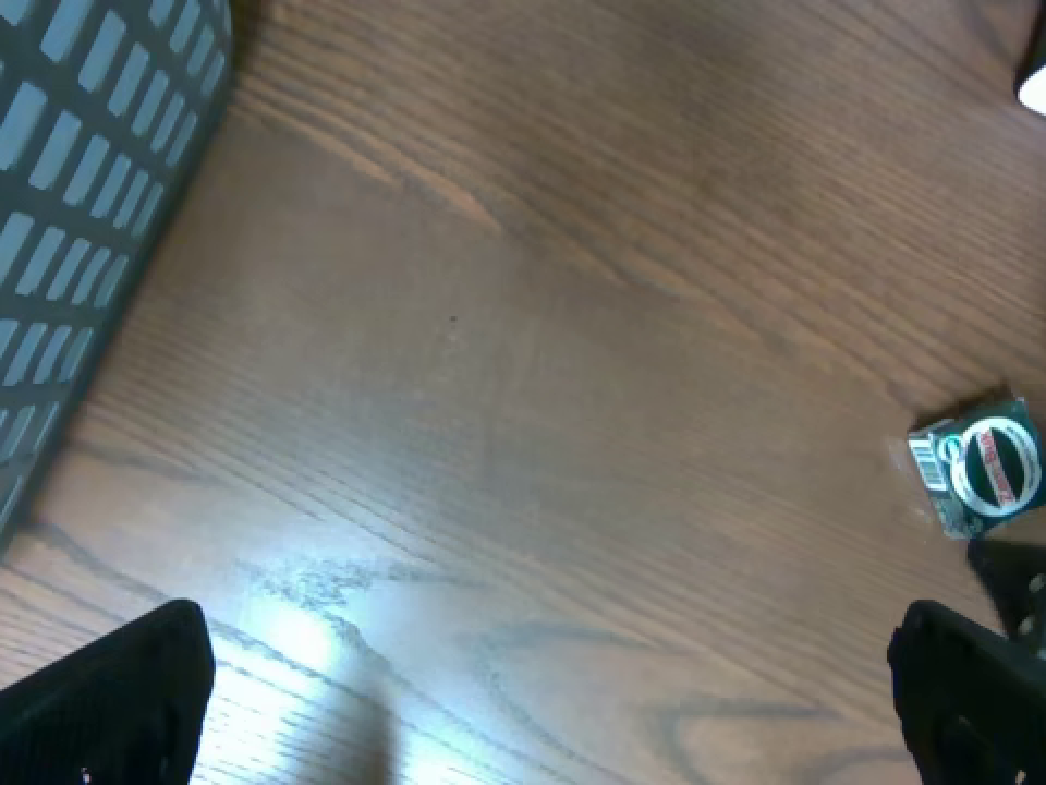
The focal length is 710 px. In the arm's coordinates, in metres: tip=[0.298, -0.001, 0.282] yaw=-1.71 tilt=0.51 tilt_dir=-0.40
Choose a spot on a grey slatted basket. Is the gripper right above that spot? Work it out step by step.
Grey slatted basket: at (33, 107)
Spot straight below the gripper: (464, 474)
Gap right in the picture ≈ -0.139 m
Gap up in the picture ≈ 0.124 m
Picture right, in the arm's axes = (cos(yaw), sin(yaw)) = (cos(-1.71), sin(-1.71)) = (-0.139, -0.990)
Picture up, in the arm's axes = (-sin(yaw), cos(yaw)) = (0.990, -0.139)
Move = gap right × picture right + gap up × picture up = -0.139 × (-0.139, -0.990) + 0.124 × (0.990, -0.139) = (0.142, 0.120) m
Target = tip + move = (0.298, -0.001) + (0.142, 0.120) = (0.440, 0.119) m
Distance to move = √(0.142² + 0.120²) = 0.186 m
Lined up (within 0.02 m)? 0.186 ≥ 0.02, so no
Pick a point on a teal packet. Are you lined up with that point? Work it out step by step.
Teal packet: at (979, 454)
Spot straight below the gripper: (464, 474)
Gap right in the picture ≈ 0.289 m
Gap up in the picture ≈ 0.013 m
Picture right, in the arm's axes = (cos(yaw), sin(yaw)) = (cos(-1.71), sin(-1.71)) = (-0.139, -0.990)
Picture up, in the arm's axes = (-sin(yaw), cos(yaw)) = (0.990, -0.139)
Move = gap right × picture right + gap up × picture up = 0.289 × (-0.139, -0.990) + 0.013 × (0.990, -0.139) = (-0.027, -0.288) m
Target = tip + move = (0.298, -0.001) + (-0.027, -0.288) = (0.271, -0.289) m
Distance to move = √((-0.027)² + (-0.288)²) = 0.289 m
Lined up (within 0.02 m)? 0.289 ≥ 0.02, so no
